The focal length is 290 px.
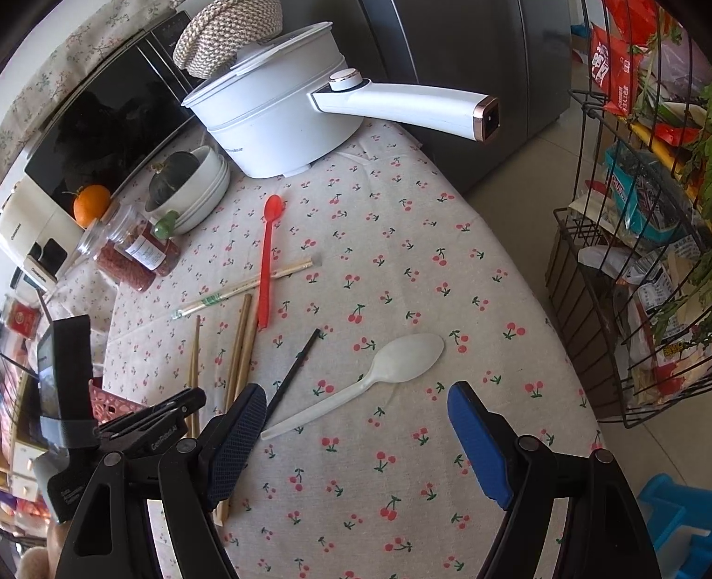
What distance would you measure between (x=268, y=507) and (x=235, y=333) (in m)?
0.171

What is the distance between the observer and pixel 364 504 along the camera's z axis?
0.507 feet

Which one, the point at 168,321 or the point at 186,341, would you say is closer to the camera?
the point at 186,341

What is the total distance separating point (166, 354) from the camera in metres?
0.296

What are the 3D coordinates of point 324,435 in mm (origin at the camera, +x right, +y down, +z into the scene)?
(-24, 107, 191)

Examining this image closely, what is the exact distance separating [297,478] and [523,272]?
1.744 feet

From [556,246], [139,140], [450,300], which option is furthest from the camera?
[139,140]

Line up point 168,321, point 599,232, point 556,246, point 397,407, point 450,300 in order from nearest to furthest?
point 397,407 < point 450,300 < point 599,232 < point 168,321 < point 556,246

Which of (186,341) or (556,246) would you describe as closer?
(186,341)

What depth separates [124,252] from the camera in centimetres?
32.8

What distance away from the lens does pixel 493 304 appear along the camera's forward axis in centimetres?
19.7

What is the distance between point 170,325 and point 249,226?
6.58 inches

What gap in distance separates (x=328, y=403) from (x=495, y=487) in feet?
0.511

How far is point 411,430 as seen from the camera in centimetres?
17.4

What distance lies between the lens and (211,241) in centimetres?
37.1

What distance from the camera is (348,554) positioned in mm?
135

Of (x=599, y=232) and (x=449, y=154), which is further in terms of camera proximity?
(x=449, y=154)

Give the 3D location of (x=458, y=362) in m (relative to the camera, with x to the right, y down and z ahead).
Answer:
(0.071, 0.050, 0.186)

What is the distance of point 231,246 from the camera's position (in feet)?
1.135

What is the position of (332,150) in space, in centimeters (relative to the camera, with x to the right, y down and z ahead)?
(-3.3, -19.8, 37.7)

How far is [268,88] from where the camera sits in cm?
25.4

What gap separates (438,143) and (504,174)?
0.938 feet

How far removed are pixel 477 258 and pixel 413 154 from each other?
174 millimetres
